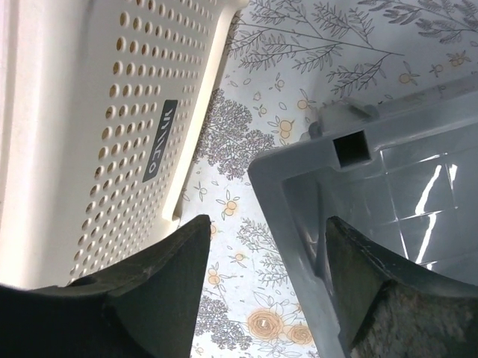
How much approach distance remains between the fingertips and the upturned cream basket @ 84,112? 2.6 cm
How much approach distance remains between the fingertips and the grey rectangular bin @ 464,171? 10.4 cm
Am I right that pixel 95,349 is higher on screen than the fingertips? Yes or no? no
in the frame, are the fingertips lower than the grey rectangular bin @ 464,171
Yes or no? yes
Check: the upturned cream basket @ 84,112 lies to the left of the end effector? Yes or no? yes
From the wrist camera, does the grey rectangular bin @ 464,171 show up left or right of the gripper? right
